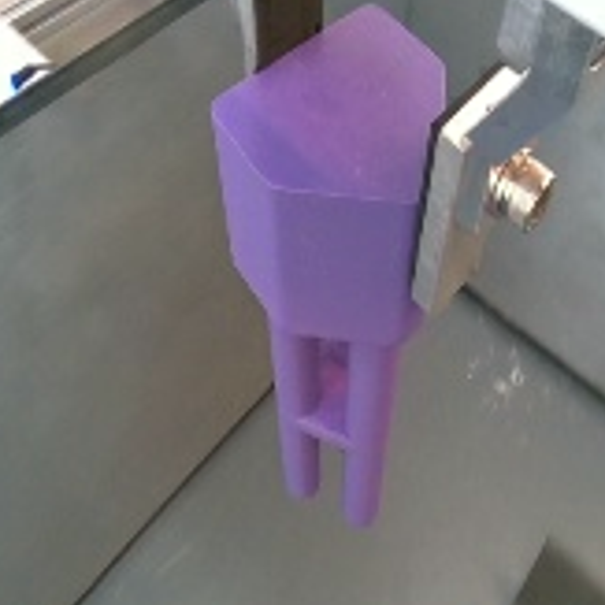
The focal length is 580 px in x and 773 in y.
Length of the straight line joining the surface at x=61, y=373 and the surface at x=243, y=521 (millimetres)? Digits only. 142
Length of the straight line joining the surface at x=554, y=295 and the surface at x=246, y=358 (millimetres)? Digits only. 244
Length of the straight line joining the surface at x=350, y=410 and the surface at x=146, y=228 (millimetres)? Digits only. 244
From where the camera sits, does the surface at x=243, y=521 lie nearer than the surface at x=391, y=76? Nope.
Distance of the surface at x=146, y=228 from the lens (millimetres)? Digits only. 403
What's the camera depth reading for the surface at x=61, y=373 (millimetres)? Digits only. 374
